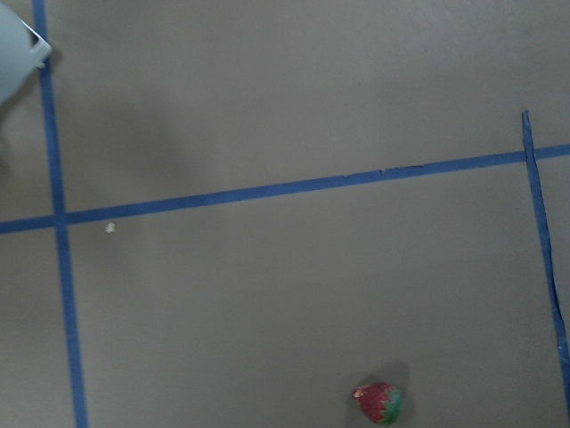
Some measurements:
viewer distance to the spot at (481, 126) ... 35.9 cm
viewer distance to the spot at (356, 173) ... 34.8 cm
viewer distance to the spot at (531, 245) ... 35.6 cm
viewer distance to the spot at (365, 336) ... 34.0 cm
viewer distance to the spot at (95, 389) ... 32.2 cm
viewer distance to the spot at (44, 394) ... 31.9 cm
the spot at (118, 354) depth estimate ... 32.5 cm
